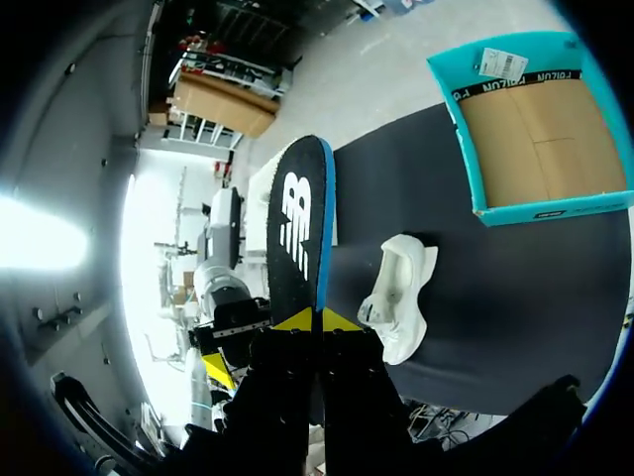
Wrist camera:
In camera coordinates, the spot at (158, 141) has a depth of three hundred fifty centimetres.
The spot at (476, 254) lies at roughly thirty-one centimetres from the camera.
The straight-line distance between the spot at (476, 254) and the spot at (158, 141) is five hundred fifty-nine centimetres.
The distance from the camera to the spot at (176, 295) is three hundred forty centimetres.
The spot at (150, 290) sits deeper in the scene than the spot at (480, 311), by three hundred seven centimetres.
The spot at (150, 290) lies at a distance from the spot at (480, 311) of about five hundred twelve centimetres.
In this photo, of the spot at (256, 307) and the spot at (431, 118), the one closer to the camera is the spot at (256, 307).
